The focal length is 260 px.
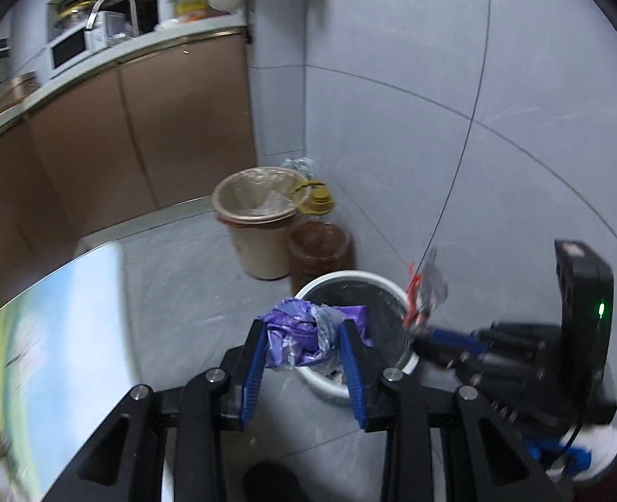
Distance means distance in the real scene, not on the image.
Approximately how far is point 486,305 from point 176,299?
0.832 metres

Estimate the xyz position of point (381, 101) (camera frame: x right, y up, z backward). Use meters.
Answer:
(0.132, 0.271, -0.399)

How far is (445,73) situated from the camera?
24.7 centimetres

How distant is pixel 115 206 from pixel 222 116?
1.909 ft

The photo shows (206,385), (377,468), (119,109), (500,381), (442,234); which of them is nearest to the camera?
(206,385)

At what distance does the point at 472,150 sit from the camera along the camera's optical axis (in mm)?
261

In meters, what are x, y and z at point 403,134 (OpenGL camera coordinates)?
(0.158, 0.194, -0.376)

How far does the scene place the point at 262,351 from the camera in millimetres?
102

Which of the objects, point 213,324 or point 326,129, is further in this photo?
point 213,324

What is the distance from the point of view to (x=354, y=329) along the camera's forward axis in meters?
0.110

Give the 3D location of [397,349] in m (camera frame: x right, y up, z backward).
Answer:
(0.177, -0.194, -0.461)

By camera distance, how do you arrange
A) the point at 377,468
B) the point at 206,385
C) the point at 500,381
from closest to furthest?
the point at 206,385, the point at 500,381, the point at 377,468

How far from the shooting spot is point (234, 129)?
0.864m

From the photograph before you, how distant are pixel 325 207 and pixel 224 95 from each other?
23.56 inches

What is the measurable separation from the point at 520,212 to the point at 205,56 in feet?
3.065

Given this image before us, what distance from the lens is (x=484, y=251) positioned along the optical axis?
0.935 ft

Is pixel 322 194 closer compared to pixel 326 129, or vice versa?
pixel 322 194

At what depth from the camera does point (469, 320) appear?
1.091 ft

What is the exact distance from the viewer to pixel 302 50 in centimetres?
59.1

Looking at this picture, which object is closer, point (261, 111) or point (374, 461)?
point (374, 461)

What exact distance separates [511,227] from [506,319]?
12.3 centimetres

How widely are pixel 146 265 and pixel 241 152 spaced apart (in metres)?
0.580

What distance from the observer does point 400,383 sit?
71mm
